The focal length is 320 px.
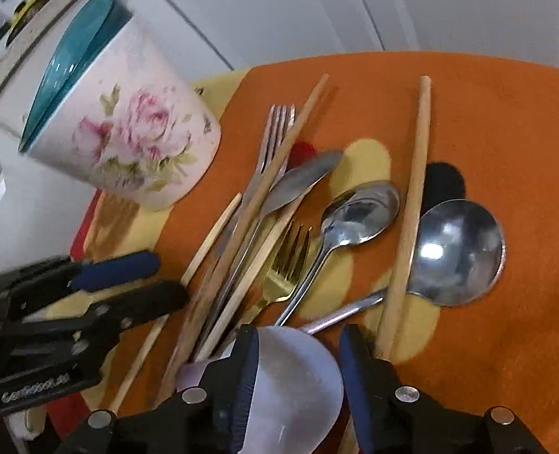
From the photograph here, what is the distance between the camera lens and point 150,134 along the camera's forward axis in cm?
17.8

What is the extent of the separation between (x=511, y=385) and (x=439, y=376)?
1.15 inches

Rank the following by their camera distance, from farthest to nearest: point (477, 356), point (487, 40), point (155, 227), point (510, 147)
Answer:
point (487, 40) > point (155, 227) > point (510, 147) > point (477, 356)

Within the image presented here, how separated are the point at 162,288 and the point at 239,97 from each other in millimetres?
166

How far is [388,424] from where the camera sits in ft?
0.217

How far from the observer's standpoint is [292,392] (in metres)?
0.114

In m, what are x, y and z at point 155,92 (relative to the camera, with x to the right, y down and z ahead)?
(-0.074, -0.082, 0.170)

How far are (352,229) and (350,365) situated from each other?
60 millimetres

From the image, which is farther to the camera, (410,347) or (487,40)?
(487,40)

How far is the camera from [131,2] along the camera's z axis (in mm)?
552

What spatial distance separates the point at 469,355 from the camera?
0.095 m

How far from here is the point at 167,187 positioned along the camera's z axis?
0.696 feet

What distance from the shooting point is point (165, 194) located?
8.53 inches

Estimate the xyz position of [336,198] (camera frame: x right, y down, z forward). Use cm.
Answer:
(2.7, -1.4, 15.0)

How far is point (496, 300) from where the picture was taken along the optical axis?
9.8 cm

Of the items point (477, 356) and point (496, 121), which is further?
point (496, 121)

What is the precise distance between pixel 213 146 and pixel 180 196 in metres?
0.043

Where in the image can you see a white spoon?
(291, 398)

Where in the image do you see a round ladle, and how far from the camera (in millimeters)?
[456, 243], 97 millimeters
